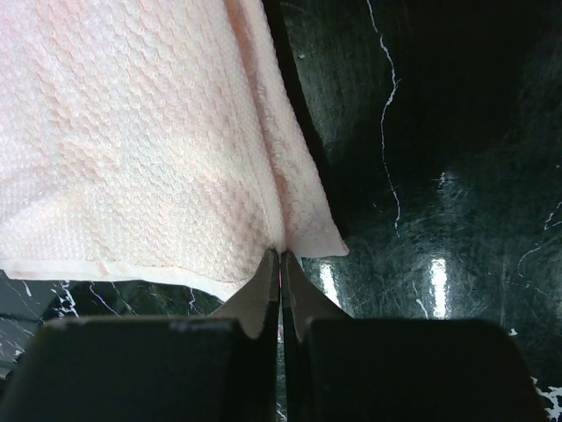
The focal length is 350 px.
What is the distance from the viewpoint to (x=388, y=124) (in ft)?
0.346

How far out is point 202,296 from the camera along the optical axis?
0.188 m

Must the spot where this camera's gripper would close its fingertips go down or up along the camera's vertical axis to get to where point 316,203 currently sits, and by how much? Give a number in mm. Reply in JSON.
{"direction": "up", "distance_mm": 24}

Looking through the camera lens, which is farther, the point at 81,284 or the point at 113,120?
the point at 81,284

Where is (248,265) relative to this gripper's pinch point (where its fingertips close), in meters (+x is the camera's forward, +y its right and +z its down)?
(0.002, -0.014, 0.003)

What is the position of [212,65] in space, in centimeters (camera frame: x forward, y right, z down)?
(11.2, -2.4, -4.9)

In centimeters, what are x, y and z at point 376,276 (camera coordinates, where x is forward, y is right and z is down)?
(14.1, 3.8, 2.5)

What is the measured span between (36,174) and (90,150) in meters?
0.041

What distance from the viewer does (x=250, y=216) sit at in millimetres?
138

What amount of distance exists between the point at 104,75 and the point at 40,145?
5.5 centimetres

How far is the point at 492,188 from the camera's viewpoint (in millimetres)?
107

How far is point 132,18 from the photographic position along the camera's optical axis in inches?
4.41

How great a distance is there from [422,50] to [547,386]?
150mm

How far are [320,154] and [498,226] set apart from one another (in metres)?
0.063

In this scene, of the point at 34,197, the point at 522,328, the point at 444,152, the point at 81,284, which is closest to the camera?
the point at 444,152

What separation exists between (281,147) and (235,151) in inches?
0.69

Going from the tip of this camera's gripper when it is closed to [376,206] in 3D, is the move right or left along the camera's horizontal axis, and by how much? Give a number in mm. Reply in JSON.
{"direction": "right", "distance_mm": 34}

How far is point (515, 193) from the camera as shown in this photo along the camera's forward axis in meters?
0.105

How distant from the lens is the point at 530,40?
8.3cm

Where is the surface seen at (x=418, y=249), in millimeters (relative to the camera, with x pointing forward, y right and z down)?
(127, 50, 13)

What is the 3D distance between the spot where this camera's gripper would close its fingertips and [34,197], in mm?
132

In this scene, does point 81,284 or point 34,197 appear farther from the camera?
point 81,284

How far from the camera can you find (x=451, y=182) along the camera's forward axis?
4.31 inches

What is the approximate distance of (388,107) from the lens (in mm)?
103

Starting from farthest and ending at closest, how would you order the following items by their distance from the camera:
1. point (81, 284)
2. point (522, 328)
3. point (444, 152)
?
point (81, 284) > point (522, 328) > point (444, 152)

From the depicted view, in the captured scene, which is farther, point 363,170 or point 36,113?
point 36,113

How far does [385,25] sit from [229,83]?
0.167ft
